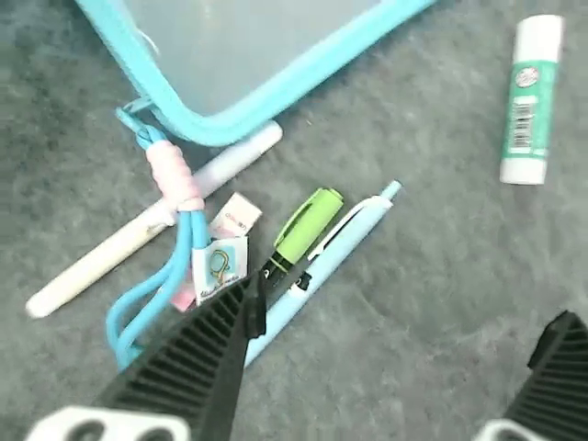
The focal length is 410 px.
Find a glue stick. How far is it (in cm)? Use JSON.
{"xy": [537, 45], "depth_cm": 20.4}
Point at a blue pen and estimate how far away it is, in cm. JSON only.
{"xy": [362, 218], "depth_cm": 20.9}
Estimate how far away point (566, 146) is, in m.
0.226
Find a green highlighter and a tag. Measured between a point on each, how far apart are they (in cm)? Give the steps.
Green highlighter: at (305, 225), depth ~ 20.2 cm
Tag: at (240, 215), depth ~ 19.1 cm
Gap in the image plane ~ 3.1 cm
Depth gap = 20.2 - 19.1 = 1.1 cm
Distance = sqrt(gap in the image plane**2 + depth gap**2) = sqrt(3.1**2 + 1.1**2) = 3.3 cm
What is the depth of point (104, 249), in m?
0.193
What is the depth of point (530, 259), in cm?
22.6
